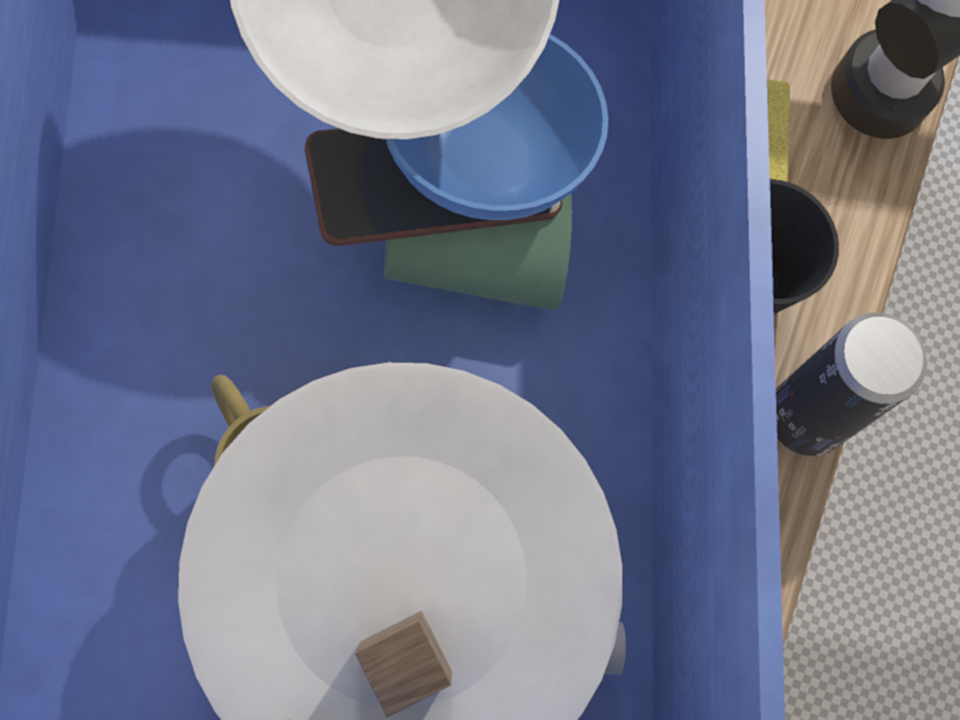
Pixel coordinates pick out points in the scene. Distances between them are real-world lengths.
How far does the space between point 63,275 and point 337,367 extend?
0.177 m

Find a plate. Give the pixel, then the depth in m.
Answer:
(394, 541), 0.823 m

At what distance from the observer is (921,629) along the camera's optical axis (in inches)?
65.62

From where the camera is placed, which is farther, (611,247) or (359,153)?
(611,247)

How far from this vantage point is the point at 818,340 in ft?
3.261

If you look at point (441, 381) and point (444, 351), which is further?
point (444, 351)

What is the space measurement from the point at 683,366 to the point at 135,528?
33.5 cm

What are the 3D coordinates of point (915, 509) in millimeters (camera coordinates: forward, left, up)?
(1706, -484, -166)

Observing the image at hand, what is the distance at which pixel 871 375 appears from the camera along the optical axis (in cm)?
84.6

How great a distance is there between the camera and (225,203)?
96.9 cm

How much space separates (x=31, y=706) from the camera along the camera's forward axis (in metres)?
0.867

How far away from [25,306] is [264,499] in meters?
0.190

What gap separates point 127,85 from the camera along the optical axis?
38.78 inches

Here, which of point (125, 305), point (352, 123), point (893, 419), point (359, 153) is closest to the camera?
point (352, 123)

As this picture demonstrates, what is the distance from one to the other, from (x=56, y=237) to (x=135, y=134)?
8.4 centimetres

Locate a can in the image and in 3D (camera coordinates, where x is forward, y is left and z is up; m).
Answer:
[849,383], at (0.846, -0.204, -0.013)

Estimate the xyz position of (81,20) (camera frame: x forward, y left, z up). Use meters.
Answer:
(0.995, 0.258, 0.220)

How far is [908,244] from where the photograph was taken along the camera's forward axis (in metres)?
1.802

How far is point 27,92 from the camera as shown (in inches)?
33.16
